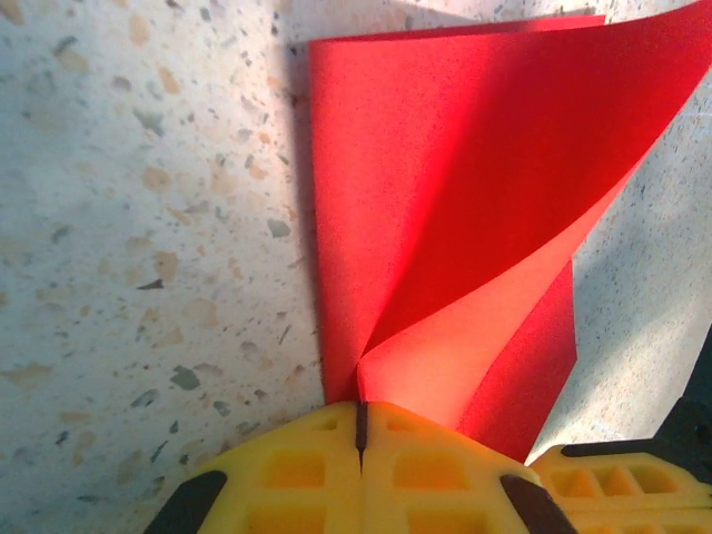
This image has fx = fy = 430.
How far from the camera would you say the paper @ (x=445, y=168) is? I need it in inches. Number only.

3.3

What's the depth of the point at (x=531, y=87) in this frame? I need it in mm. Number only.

86

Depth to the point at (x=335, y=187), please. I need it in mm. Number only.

69

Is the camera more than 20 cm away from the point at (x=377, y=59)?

No

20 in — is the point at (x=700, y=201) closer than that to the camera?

Yes

